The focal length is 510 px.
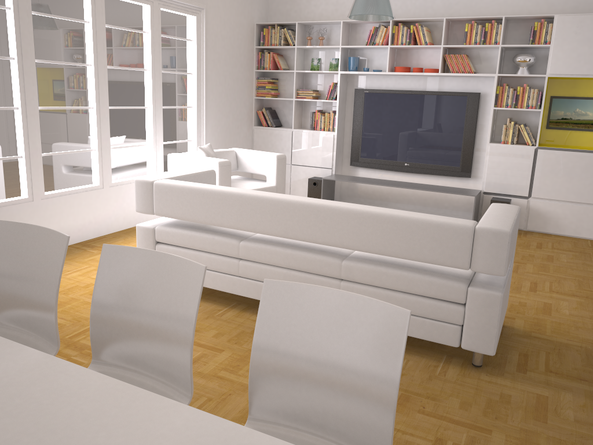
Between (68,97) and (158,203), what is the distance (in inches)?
72.2

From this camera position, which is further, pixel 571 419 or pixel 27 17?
pixel 27 17

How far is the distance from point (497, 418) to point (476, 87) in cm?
489

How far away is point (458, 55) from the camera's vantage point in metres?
6.26

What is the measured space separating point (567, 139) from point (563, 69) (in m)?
0.86

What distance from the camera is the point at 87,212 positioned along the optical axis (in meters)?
5.10

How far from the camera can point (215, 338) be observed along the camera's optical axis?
321cm

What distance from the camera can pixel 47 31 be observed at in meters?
4.51

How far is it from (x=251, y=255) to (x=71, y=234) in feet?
7.87

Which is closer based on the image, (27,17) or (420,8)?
(27,17)

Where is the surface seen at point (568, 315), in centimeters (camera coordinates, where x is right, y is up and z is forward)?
(200, -76, 377)

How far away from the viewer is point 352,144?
7.25 meters

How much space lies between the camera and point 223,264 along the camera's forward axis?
11.8 ft

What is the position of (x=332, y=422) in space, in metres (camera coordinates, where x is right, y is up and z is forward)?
(0.11, -0.64, 1.55)

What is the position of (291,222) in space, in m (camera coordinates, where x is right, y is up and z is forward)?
(-0.03, -0.07, 3.27)

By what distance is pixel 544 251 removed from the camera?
5.40 meters

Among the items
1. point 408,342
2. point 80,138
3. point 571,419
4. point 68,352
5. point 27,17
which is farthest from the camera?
point 80,138

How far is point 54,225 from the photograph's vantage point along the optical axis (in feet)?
15.7

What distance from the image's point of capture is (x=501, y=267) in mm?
2750

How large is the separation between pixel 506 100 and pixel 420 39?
130 centimetres

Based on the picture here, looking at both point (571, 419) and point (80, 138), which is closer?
point (571, 419)

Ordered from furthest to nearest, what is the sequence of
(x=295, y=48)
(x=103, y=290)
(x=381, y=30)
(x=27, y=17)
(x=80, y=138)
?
1. (x=295, y=48)
2. (x=381, y=30)
3. (x=80, y=138)
4. (x=27, y=17)
5. (x=103, y=290)

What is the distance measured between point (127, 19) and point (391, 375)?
500 centimetres
